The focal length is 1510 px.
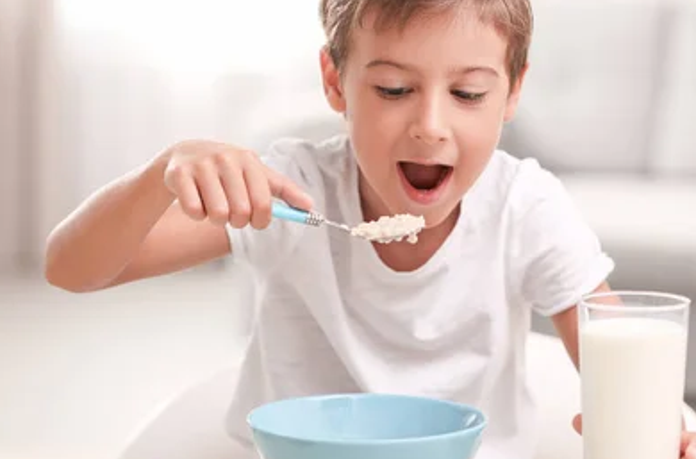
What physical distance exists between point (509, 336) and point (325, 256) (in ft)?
0.74

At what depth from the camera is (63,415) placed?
344 cm

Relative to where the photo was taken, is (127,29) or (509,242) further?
(127,29)

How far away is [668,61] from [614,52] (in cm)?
17

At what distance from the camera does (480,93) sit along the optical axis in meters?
1.42

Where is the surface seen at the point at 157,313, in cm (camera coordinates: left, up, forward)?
(62, -27, 496)

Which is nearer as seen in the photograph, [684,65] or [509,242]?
[509,242]

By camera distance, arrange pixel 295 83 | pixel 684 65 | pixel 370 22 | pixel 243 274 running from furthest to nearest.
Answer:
1. pixel 295 83
2. pixel 684 65
3. pixel 243 274
4. pixel 370 22

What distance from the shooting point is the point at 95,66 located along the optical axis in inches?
226

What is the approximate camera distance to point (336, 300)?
163cm

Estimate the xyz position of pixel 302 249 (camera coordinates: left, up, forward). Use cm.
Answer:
(5, -2, 164)

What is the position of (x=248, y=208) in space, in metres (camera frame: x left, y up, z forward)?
(0.08, 0.02, 1.16)

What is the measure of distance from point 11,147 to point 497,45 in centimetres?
458

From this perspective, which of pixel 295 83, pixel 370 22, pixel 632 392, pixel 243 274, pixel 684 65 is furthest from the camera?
pixel 295 83

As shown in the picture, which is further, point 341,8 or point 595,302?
point 341,8

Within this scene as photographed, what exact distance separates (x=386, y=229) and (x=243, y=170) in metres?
0.24

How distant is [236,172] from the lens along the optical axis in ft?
3.86

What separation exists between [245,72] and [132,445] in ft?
13.3

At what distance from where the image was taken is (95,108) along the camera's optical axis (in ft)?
18.9

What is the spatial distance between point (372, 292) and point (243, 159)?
1.53ft

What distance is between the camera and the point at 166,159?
1295 mm

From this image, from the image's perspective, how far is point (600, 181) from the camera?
13.6 ft

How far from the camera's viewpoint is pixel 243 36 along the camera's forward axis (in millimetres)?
5676
